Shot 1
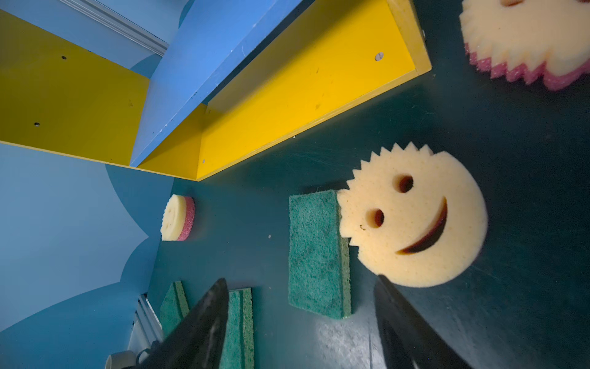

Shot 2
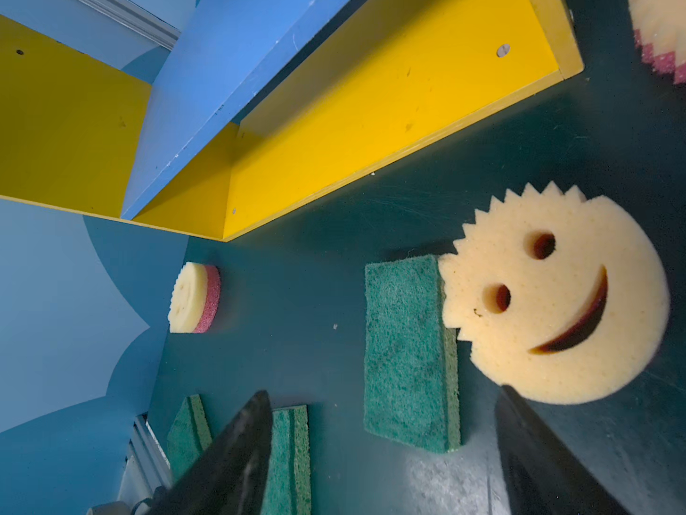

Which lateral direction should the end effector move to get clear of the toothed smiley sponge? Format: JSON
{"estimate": "left"}
